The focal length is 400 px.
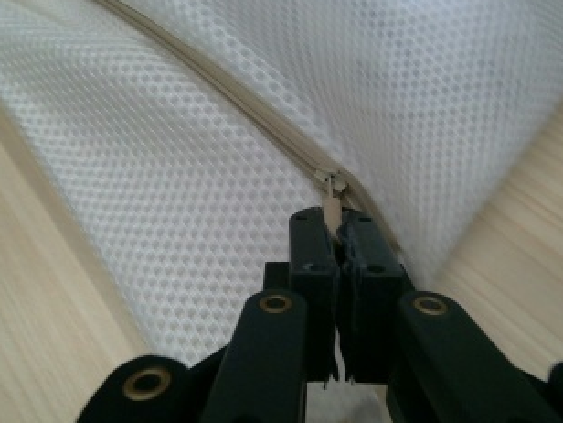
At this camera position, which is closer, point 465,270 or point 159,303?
point 159,303

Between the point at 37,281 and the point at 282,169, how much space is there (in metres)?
0.11

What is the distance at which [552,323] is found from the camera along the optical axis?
0.14m

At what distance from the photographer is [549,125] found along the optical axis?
0.576 ft

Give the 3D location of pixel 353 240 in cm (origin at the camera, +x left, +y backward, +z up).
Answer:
(-1.5, -8.2, -0.6)

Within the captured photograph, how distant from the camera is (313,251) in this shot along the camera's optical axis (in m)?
0.08

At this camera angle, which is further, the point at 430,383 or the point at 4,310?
the point at 4,310

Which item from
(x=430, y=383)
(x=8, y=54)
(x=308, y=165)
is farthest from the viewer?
(x=8, y=54)

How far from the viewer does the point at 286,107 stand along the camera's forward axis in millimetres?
114

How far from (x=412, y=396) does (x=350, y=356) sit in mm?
13

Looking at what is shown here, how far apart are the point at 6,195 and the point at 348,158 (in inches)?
6.26

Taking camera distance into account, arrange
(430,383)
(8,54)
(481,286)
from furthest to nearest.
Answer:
(8,54) > (481,286) > (430,383)

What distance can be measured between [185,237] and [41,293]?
7.2cm

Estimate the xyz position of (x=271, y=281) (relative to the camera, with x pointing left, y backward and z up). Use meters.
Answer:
(0.002, -0.085, -0.015)

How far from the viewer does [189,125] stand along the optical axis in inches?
5.59

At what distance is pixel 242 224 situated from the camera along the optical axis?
0.409 feet

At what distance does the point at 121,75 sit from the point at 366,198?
11.0cm

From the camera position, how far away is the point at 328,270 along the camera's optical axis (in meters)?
0.07

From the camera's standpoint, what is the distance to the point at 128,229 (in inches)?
5.59

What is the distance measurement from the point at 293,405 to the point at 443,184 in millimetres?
108

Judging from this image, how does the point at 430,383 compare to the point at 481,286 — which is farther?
the point at 481,286

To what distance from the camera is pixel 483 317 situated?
140mm

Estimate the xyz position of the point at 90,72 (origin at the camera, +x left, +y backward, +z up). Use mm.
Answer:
(78, -164, 57)
